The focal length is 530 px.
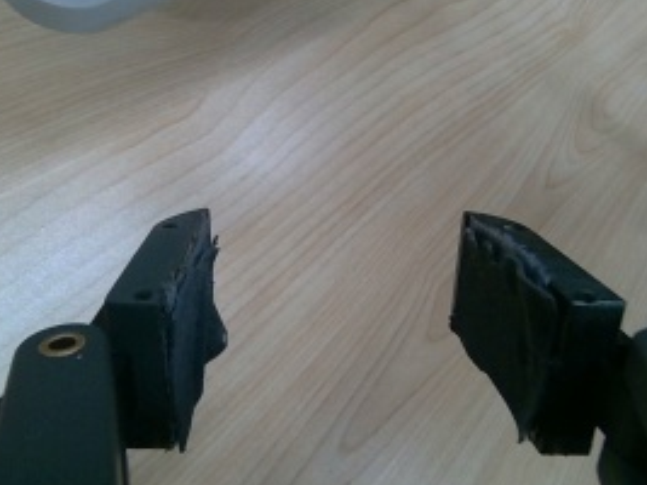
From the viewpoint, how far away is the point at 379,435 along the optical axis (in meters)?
0.185

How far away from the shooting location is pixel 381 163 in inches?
9.31

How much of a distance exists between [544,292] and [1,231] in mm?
147

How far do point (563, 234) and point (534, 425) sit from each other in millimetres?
221

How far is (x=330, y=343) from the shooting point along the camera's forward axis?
0.190 m

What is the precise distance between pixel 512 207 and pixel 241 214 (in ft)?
0.478

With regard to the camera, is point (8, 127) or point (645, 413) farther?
point (8, 127)

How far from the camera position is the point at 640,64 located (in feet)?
1.322

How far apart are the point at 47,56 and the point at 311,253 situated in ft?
0.386

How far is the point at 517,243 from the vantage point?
0.294 ft

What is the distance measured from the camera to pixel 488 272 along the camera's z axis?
95 mm

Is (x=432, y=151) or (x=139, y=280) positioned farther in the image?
(x=432, y=151)

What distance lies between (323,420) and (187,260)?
0.356 feet

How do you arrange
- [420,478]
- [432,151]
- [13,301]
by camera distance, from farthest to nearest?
[432,151], [420,478], [13,301]

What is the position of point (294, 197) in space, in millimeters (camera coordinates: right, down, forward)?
(-12, -18, 206)

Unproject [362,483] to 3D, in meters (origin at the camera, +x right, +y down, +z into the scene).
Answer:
(0.013, 0.080, 0.176)

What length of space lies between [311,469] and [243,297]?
0.198ft

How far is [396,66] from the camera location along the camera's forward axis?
10.52 inches

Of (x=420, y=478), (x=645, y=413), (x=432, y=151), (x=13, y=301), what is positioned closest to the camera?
(x=645, y=413)

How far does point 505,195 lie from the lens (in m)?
0.269

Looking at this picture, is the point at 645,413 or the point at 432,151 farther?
the point at 432,151

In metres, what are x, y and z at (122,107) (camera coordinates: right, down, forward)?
(-0.073, -0.048, 0.184)

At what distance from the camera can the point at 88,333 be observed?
0.070 m
